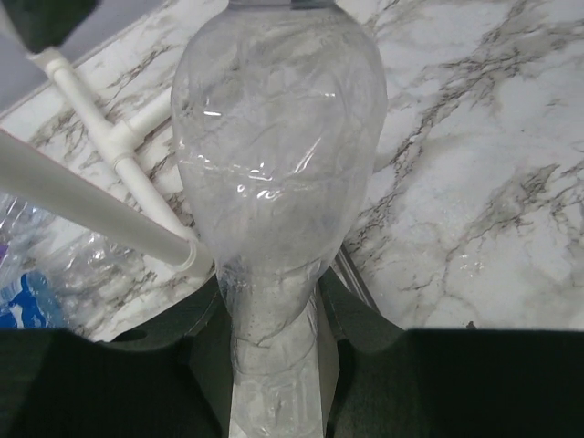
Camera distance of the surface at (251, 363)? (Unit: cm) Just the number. 12.8
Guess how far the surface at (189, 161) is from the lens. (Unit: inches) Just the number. 4.1
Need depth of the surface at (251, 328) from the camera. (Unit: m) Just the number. 0.123
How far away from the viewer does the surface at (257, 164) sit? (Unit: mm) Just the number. 104
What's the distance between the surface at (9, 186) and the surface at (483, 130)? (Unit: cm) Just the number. 37.6
